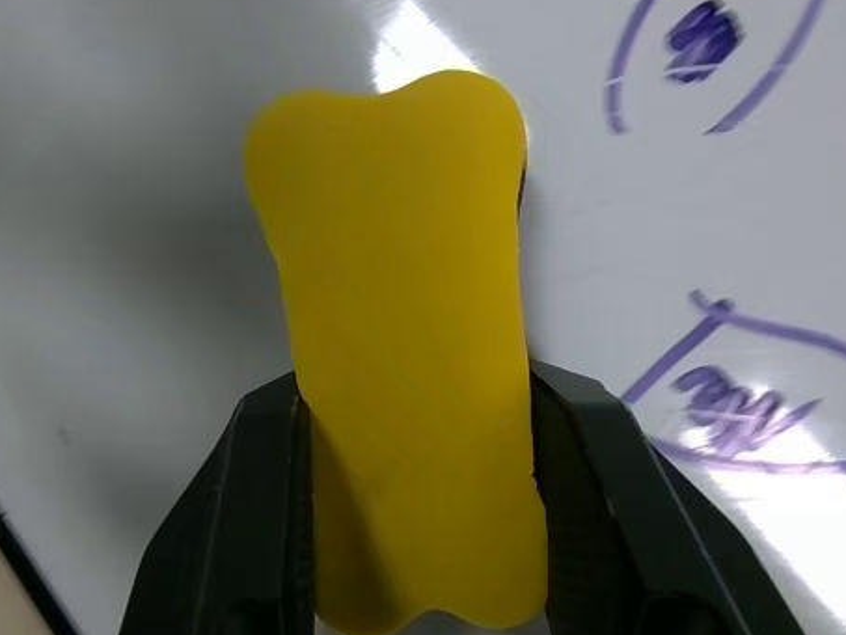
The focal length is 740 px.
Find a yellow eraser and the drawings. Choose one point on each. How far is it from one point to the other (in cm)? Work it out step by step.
Yellow eraser: at (397, 311), depth: about 8.4 cm
Drawings: at (714, 34), depth: about 9.8 cm
Gap across the image: about 5.8 cm
Depth gap = 9.8 - 8.4 = 1.4 cm
Distance = sqrt(gap across the image^2 + depth gap^2) = sqrt(5.8^2 + 1.4^2) = 6.0 cm
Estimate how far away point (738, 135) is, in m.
0.098
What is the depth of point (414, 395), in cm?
8.3
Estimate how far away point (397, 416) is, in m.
0.084
